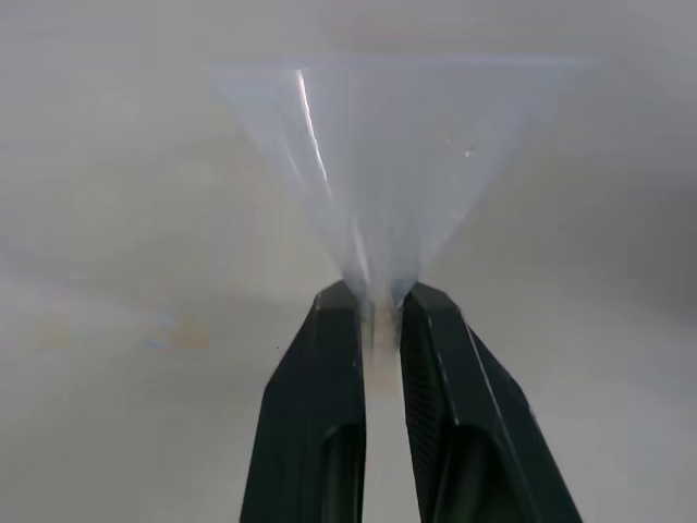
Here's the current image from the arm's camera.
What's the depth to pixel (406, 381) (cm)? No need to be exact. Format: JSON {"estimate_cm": 8}
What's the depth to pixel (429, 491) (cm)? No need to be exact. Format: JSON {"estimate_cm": 7}
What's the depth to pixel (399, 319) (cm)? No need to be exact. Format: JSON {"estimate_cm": 9}
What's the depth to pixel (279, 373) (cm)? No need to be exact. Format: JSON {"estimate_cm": 7}
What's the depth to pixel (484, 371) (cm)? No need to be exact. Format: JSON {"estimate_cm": 6}
